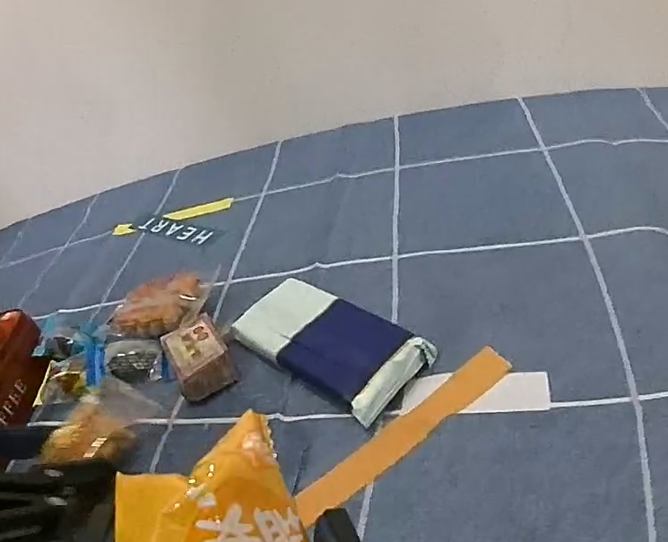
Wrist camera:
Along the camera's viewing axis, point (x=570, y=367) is 25 cm out.
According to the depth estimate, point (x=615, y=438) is 21 cm from the camera.
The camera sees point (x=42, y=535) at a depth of 18 cm.
